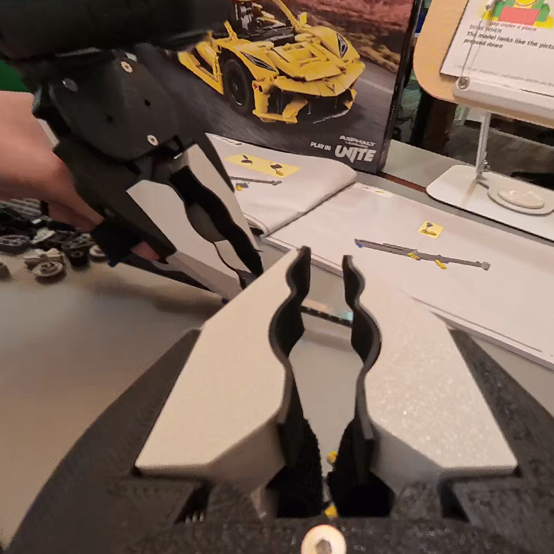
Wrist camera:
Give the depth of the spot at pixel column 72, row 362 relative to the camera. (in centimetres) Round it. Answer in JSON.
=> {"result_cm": 24}
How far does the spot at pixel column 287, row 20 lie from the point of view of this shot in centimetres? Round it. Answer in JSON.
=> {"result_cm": 47}
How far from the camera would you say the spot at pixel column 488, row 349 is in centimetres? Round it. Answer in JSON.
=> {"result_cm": 26}
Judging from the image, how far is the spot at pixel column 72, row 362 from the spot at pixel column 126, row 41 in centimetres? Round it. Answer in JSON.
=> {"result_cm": 18}
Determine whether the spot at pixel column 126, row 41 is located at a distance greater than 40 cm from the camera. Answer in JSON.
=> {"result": false}
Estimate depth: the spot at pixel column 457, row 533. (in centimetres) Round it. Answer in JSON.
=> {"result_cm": 5}
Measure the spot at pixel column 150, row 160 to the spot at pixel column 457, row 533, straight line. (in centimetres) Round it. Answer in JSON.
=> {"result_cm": 23}
